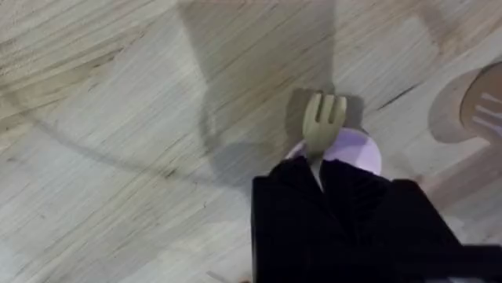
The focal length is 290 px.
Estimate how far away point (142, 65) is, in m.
0.174
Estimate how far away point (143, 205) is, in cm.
22.2
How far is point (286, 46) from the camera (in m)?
0.180
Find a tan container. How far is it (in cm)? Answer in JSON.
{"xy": [481, 102], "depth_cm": 19.9}
